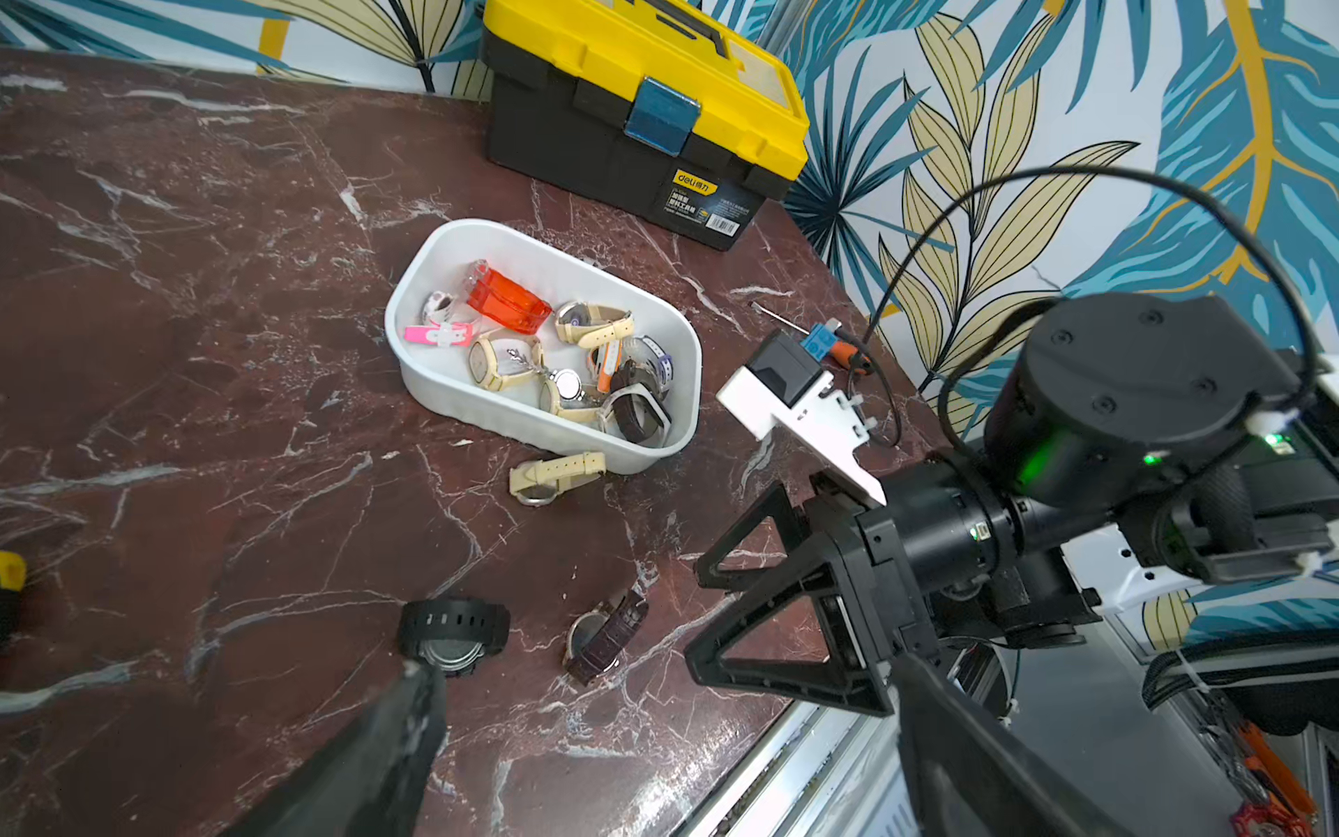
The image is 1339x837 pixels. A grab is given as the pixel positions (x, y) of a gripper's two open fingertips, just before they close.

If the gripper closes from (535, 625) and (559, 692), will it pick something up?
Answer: No

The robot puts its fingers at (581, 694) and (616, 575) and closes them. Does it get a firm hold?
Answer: Yes

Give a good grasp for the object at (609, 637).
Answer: [[570, 615], [637, 665]]

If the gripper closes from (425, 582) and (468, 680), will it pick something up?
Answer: Yes

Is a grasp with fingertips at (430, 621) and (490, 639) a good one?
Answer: No

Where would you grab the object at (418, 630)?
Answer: [[448, 671], [462, 589]]

